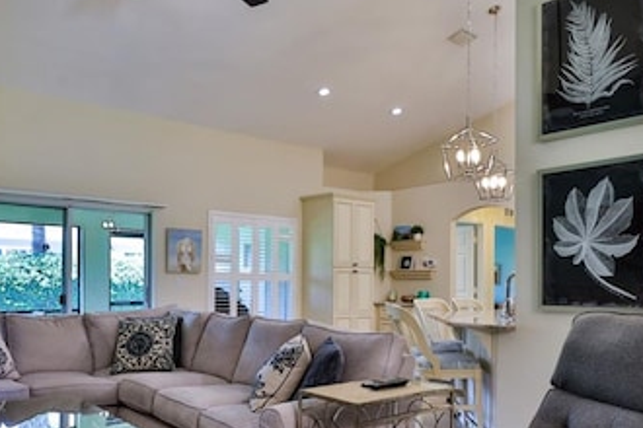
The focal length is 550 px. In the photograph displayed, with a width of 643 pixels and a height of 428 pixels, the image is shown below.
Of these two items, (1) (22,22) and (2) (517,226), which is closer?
(2) (517,226)

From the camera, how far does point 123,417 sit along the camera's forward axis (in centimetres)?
355

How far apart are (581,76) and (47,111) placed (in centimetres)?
471

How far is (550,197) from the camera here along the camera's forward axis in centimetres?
342

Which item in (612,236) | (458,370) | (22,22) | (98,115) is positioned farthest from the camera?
(98,115)

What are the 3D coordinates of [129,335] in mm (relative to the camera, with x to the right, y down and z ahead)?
(-1519, 959, 4127)

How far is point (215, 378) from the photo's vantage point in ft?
12.6

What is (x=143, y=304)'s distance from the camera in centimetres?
604

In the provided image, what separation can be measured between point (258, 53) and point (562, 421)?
4595 mm

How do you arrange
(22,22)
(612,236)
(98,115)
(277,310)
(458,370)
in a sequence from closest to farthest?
(612,236) → (458,370) → (22,22) → (98,115) → (277,310)

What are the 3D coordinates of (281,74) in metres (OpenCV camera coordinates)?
(-0.46, -1.44, 6.11)

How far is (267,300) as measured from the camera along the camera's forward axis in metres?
7.30

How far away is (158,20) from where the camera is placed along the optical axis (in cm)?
490

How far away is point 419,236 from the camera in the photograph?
844cm

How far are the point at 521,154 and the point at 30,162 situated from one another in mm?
4452

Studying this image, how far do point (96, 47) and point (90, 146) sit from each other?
1.15 meters

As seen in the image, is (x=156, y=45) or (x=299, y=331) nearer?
(x=299, y=331)

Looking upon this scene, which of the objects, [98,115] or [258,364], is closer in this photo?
[258,364]

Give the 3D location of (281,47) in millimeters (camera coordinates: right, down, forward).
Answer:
(-423, -1584, 5637)

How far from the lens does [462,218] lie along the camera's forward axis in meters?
8.77

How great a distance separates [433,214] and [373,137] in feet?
4.79

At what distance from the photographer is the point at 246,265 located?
7089 mm

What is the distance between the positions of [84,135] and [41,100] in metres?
0.52
